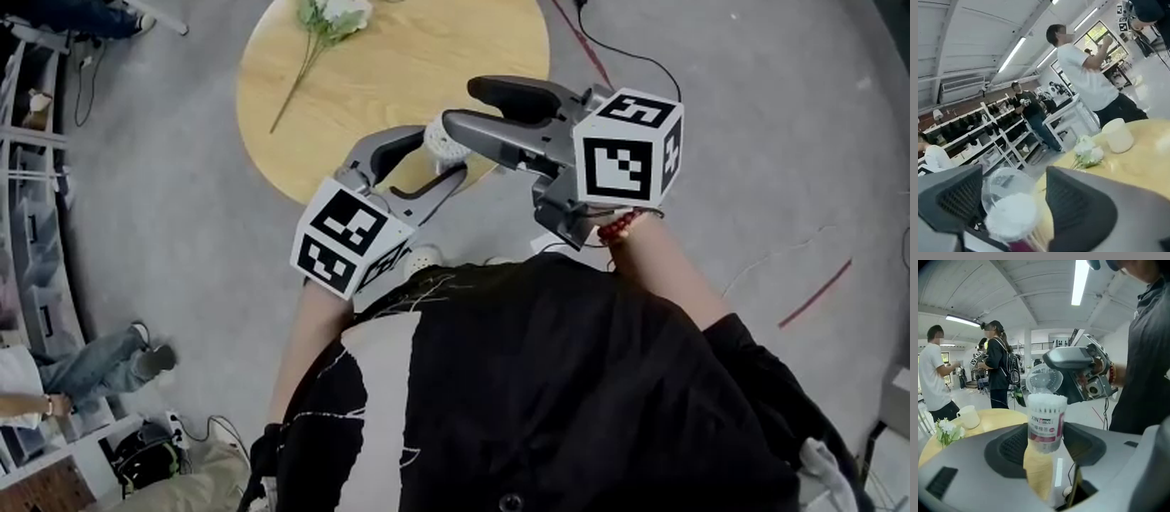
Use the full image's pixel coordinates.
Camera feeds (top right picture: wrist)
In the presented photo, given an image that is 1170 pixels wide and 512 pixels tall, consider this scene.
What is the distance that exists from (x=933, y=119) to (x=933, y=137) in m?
0.808

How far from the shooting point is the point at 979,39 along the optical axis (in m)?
1.823

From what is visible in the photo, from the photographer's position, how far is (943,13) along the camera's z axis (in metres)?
0.827

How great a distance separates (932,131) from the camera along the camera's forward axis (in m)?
1.644

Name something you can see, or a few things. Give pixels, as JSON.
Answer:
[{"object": "lid", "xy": [1006, 186]}, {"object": "swab tops", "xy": [1011, 216]}]

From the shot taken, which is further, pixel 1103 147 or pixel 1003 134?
pixel 1003 134

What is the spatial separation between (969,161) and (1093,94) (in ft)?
7.765

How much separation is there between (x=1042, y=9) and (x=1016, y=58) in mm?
1860

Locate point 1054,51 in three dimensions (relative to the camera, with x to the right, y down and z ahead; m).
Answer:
(0.519, -2.814, 4.100)

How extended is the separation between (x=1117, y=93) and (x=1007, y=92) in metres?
3.918

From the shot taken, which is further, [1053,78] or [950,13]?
[1053,78]

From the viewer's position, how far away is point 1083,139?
0.458m

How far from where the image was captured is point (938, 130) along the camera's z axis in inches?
68.92

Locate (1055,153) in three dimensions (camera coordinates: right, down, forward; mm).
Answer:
(258, 598, 2678)

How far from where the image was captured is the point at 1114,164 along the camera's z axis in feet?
1.230

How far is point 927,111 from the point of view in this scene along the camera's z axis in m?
2.003

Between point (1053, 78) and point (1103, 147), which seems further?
point (1053, 78)

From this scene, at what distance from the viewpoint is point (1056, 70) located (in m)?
4.436
